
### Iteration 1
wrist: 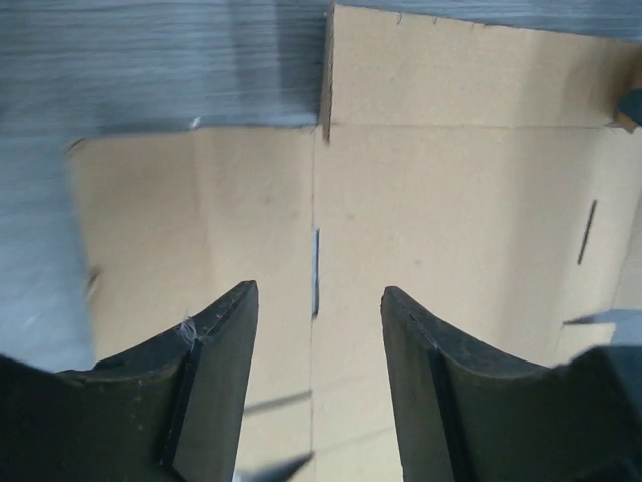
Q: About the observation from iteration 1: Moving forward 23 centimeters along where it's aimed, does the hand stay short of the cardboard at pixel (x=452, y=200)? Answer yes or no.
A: no

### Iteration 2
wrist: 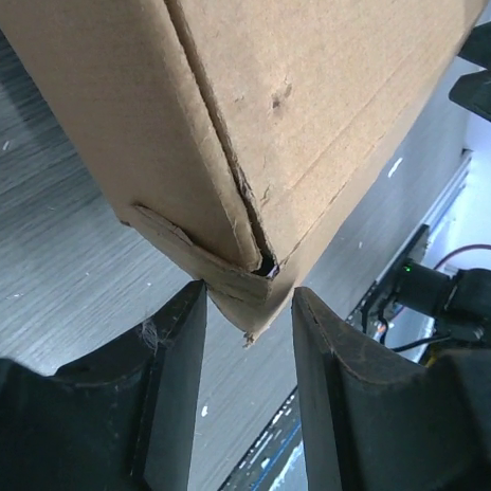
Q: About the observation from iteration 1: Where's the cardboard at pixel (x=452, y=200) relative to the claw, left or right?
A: right
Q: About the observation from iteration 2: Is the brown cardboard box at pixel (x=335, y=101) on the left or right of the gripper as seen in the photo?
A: right
